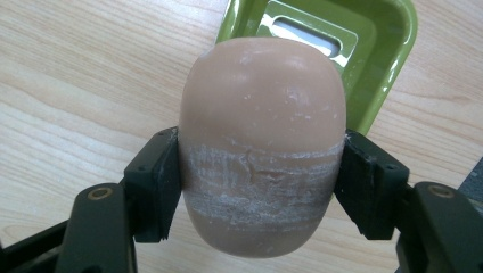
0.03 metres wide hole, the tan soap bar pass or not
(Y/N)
N

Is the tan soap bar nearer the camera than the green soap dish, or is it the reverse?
The nearer one is the tan soap bar.

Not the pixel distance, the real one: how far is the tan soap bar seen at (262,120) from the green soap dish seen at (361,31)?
My estimate is 0.111 metres.

